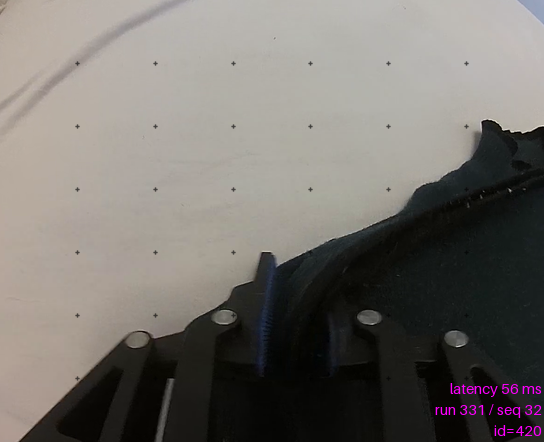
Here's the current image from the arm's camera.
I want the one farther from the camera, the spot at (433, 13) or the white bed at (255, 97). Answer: the spot at (433, 13)
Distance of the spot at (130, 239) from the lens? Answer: 134 millimeters
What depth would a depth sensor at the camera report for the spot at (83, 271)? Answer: 126 millimeters
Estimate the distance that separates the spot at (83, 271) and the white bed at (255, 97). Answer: 145 millimeters
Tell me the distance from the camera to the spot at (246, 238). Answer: 137 millimeters
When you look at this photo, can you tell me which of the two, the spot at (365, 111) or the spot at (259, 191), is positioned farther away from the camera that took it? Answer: the spot at (365, 111)
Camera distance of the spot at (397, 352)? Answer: 62 millimeters
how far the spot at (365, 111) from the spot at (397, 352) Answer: 154 millimeters
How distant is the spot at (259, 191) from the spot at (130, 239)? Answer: 72 millimeters
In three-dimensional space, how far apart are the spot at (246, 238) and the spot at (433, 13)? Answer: 360 millimeters
